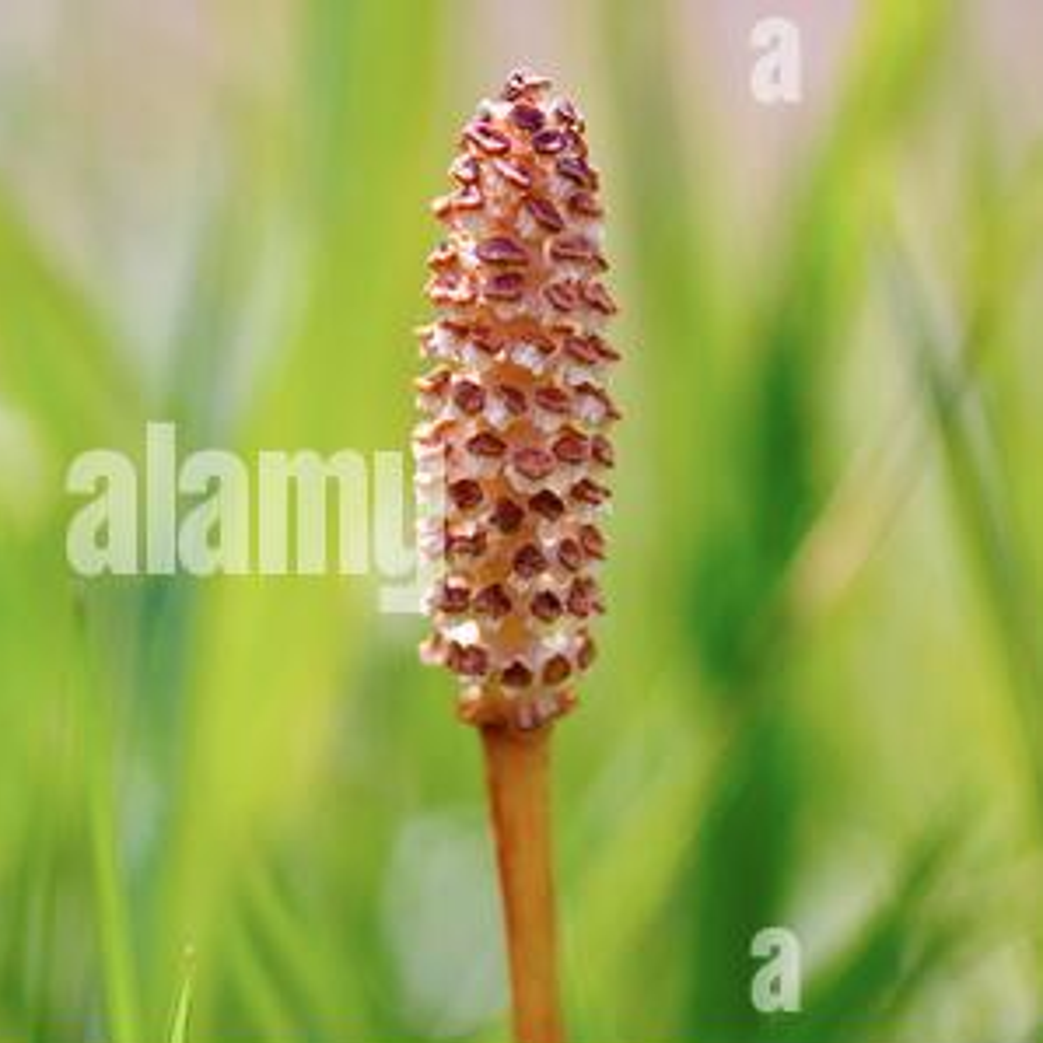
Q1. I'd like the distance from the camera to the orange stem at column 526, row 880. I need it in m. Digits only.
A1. 0.186

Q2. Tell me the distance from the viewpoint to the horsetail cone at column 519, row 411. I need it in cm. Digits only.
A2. 18.1

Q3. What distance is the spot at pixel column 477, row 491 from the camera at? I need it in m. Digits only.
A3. 0.182

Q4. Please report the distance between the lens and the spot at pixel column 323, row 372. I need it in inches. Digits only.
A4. 9.1

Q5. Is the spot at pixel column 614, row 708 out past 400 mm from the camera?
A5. no

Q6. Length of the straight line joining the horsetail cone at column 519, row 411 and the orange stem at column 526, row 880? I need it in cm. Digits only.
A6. 2.1

